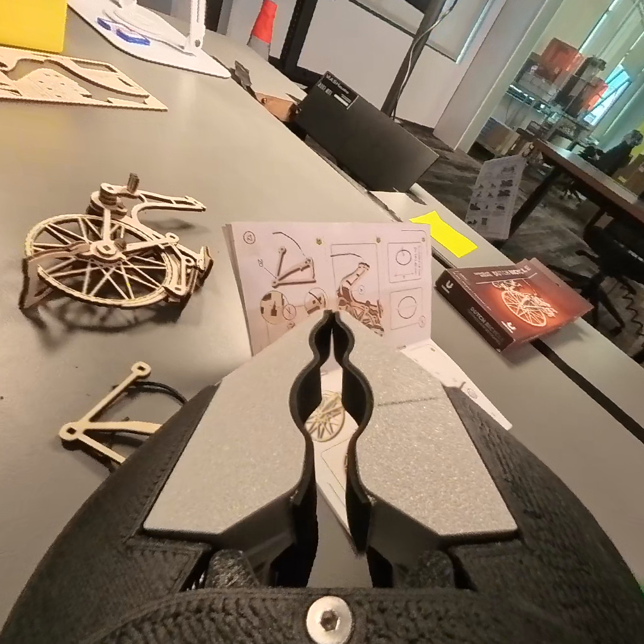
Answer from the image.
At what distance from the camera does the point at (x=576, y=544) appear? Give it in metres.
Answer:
0.059 metres
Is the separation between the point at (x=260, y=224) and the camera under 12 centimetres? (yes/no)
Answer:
No
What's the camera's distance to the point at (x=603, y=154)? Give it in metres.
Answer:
4.938 metres
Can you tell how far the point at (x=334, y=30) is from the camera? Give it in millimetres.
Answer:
3369 millimetres
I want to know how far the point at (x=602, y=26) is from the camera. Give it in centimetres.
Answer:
516.3 centimetres
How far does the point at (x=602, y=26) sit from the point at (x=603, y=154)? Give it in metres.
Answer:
1.675 metres
